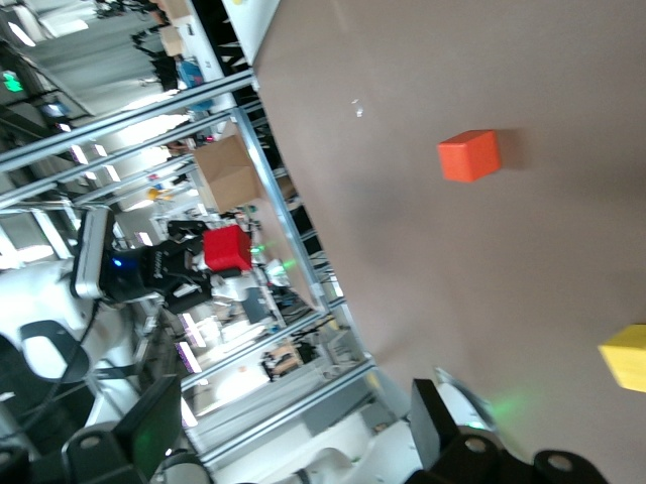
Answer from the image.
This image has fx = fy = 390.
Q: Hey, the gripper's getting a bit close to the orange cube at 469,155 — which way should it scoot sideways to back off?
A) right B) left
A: B)
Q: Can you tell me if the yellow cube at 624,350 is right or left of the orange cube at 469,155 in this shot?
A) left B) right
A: B)
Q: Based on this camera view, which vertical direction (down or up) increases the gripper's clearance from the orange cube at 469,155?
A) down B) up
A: A)
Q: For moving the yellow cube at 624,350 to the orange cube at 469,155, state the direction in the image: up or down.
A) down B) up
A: B)
